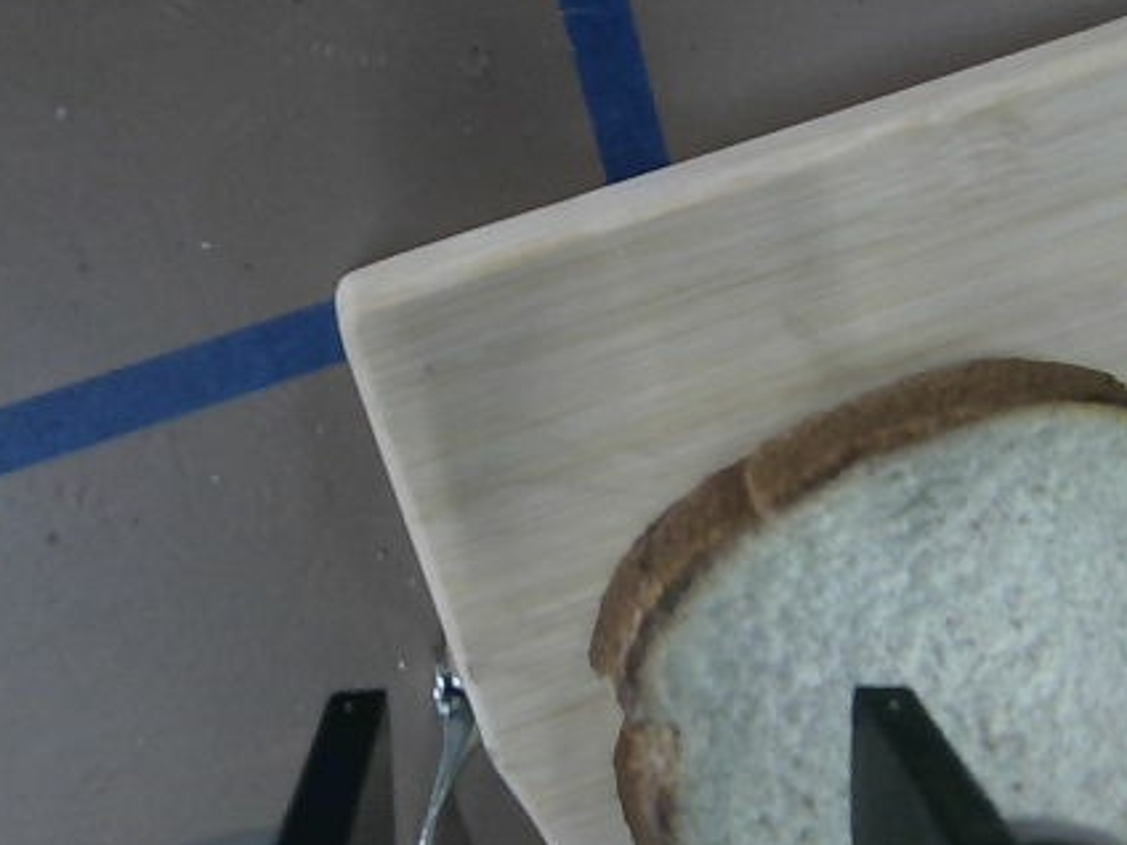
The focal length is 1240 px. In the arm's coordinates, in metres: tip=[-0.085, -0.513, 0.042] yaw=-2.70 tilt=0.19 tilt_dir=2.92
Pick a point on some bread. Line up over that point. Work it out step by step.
Bread: at (979, 538)
Spot straight below the gripper: (581, 658)
Offset right in the picture ≈ 0.058 m
Offset up in the picture ≈ 0.017 m
Picture right, in the arm's axes = (cos(yaw), sin(yaw)) = (cos(-2.70), sin(-2.70)) = (-0.904, -0.427)
Picture up, in the arm's axes = (-sin(yaw), cos(yaw)) = (0.427, -0.904)
Move = offset right · picture right + offset up · picture up = 0.058 · (-0.904, -0.427) + 0.017 · (0.427, -0.904) = (-0.045, -0.040) m
Goal = tip + move = (-0.085, -0.513) + (-0.045, -0.040) = (-0.130, -0.553) m
Length of the move = √((-0.045)² + (-0.040)²) = 0.060 m
Already lined up (within 0.02 m)? 0.060 ≥ 0.02, so no
